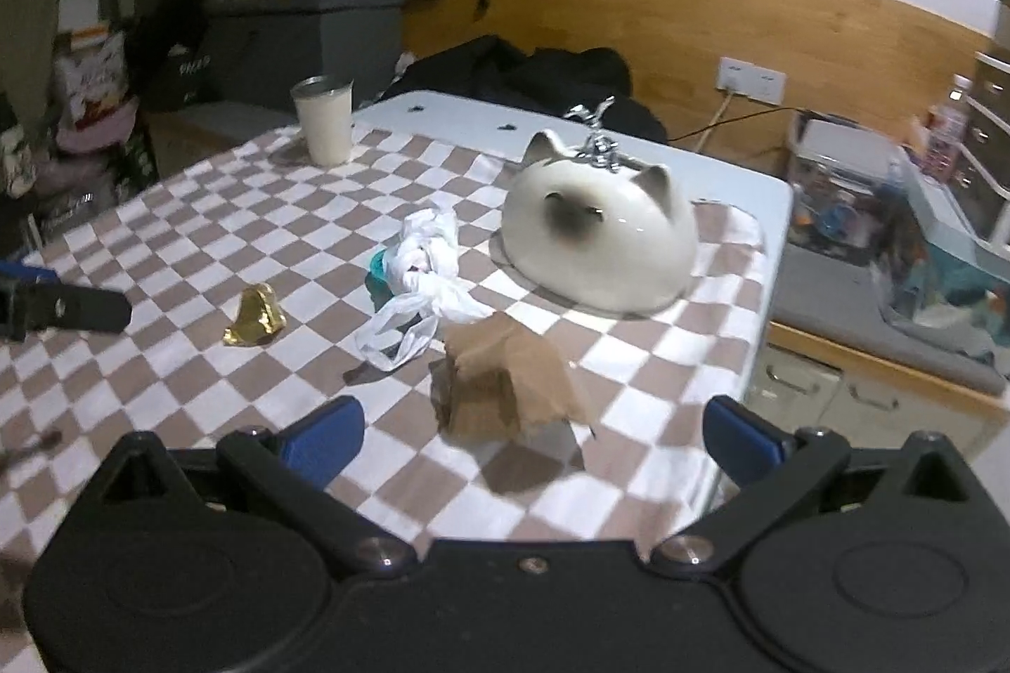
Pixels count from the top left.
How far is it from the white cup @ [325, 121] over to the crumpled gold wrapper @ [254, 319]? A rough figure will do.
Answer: Around 13 inches.
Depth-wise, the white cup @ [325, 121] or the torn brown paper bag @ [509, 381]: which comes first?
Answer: The torn brown paper bag.
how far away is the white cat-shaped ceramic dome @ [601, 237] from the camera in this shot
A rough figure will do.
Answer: Around 15 inches.
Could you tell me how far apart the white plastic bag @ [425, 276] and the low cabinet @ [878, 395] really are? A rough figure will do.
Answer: Around 32 inches.
